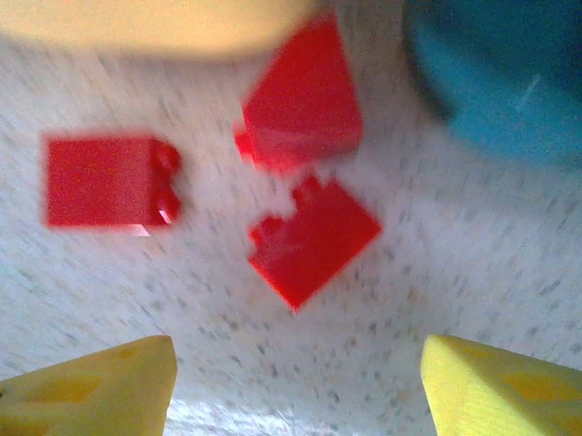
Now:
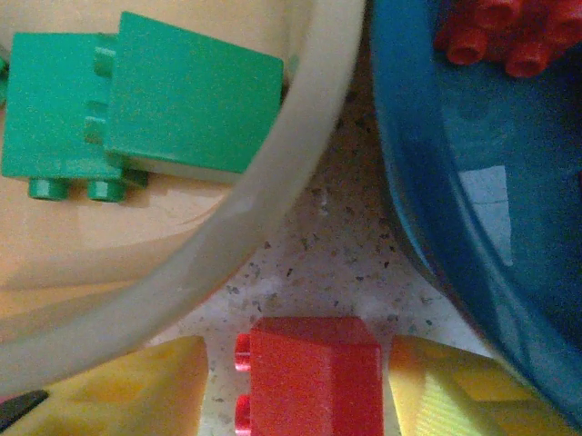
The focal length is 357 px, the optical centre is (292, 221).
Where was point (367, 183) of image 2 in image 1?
[393, 17]
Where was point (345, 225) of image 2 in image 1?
[366, 50]
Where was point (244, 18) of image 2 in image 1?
out of view
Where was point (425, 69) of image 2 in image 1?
moved
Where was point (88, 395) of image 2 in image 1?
on the gripper
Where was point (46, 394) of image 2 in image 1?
on the gripper
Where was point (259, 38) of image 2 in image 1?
out of view
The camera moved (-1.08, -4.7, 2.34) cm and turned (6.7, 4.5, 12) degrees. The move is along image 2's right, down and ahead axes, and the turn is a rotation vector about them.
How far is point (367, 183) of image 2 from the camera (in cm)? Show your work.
In image 1: (393, 17)
Lens distortion: small
With the camera's turn undone = (393, 17) rotated by (-6.7, -4.5, -12) degrees = (322, 59)
Shift in y = 59 − 183 = -124 px
Pixels from centre = 59 − 221 = -162 px
Depth = (focal length × move down − pixels from centre × move ahead) / shift = (357 × (-4.7) − (-162) × 2.34) / (-124) = (-1677.9 − (-379.08)) / (-124) = -1298.82 / (-124) = 10.5 cm
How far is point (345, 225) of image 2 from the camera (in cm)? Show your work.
In image 1: (366, 50)
Lens distortion: small
With the camera's turn undone = (366, 50) rotated by (-6.7, -4.5, -12) degrees = (304, 92)
Shift in y = 92 − 225 = -133 px
Pixels from centre = 92 − 221 = -129 px
Depth = (focal length × move down − pixels from centre × move ahead) / shift = (357 × (-4.7) − (-129) × 2.34) / (-133) = (-1677.9 − (-301.86)) / (-133) = -1376.04 / (-133) = 10.3 cm
